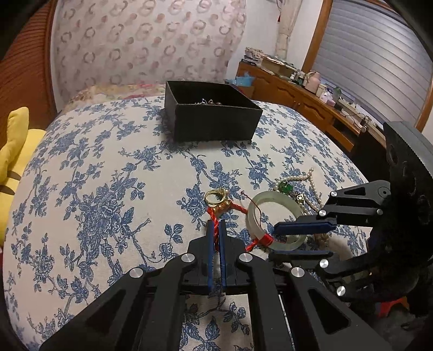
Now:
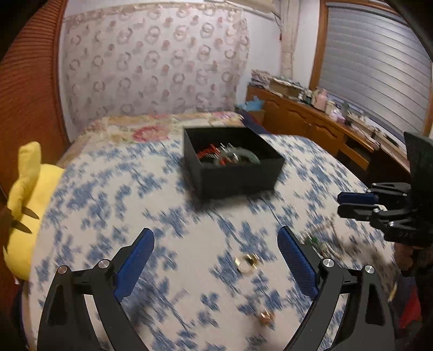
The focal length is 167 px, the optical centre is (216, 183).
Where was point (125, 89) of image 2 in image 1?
[115, 60]
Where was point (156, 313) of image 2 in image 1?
[116, 243]
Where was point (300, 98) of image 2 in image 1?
[292, 78]
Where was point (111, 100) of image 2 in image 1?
[100, 71]
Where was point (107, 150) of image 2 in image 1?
[92, 106]
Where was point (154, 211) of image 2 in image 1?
[130, 149]
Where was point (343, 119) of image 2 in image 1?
[333, 103]
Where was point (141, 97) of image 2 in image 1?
[131, 68]
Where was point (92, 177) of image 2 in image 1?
[75, 127]
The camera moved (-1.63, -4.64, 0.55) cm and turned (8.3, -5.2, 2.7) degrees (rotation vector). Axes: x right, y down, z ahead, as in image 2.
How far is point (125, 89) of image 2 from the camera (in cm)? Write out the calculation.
Match in image 1: (115, 60)
Lens distortion: too large to triangulate
Depth by eye ≈ 149.2 cm
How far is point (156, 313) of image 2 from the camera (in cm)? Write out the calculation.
Match in image 1: (116, 243)
Lens distortion: too large to triangulate
Depth by eye ≈ 10.8 cm
